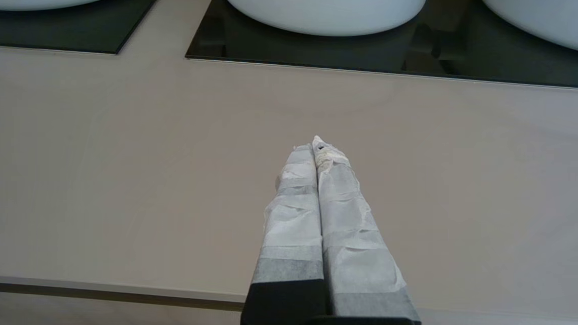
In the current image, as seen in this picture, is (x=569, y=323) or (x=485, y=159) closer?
(x=569, y=323)

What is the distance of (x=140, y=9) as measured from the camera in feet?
1.410

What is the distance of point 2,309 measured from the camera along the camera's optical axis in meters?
0.216

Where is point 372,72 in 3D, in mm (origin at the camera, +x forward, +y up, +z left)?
(365, 101, -93)

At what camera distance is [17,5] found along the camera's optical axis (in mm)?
409

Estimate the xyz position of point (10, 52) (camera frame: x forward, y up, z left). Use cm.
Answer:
(37.7, 12.7, 32.3)

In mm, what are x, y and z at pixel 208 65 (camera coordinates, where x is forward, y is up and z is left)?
(368, 109, 91)

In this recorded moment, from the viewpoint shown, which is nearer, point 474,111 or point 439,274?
point 439,274

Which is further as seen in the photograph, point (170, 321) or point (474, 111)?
point (474, 111)

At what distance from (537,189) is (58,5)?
57.2 centimetres

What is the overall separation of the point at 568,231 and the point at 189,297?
290 millimetres

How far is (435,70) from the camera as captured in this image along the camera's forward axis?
36.6cm

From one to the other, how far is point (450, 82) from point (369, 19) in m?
0.116

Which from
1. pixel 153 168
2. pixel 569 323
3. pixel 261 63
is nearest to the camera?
pixel 569 323

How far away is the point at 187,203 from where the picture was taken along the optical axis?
0.856 feet

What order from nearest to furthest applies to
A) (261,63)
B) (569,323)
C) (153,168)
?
(569,323) < (153,168) < (261,63)

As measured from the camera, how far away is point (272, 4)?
37.5 cm

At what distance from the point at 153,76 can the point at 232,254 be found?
0.754 feet

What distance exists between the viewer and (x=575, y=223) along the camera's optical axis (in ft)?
0.836

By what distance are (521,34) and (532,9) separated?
0.124ft

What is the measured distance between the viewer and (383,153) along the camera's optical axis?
0.970ft

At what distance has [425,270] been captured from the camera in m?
0.230

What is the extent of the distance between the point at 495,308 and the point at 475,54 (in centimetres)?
29.5
